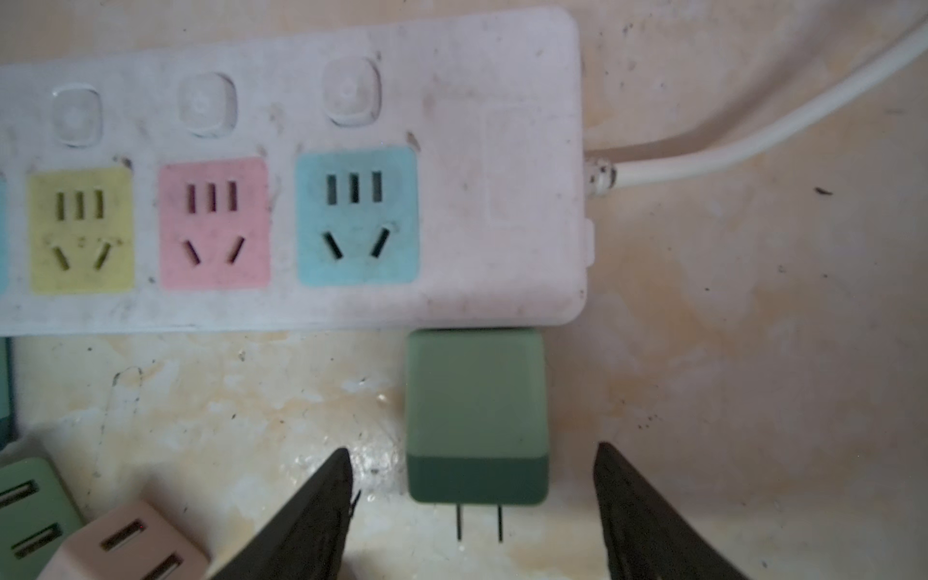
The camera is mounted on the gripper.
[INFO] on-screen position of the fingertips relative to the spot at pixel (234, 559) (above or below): above
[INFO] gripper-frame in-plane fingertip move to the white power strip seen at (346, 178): 3.4 centimetres to the left, 7.2 centimetres up
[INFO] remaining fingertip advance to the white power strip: 3.0 centimetres
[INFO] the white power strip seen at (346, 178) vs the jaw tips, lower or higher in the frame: higher
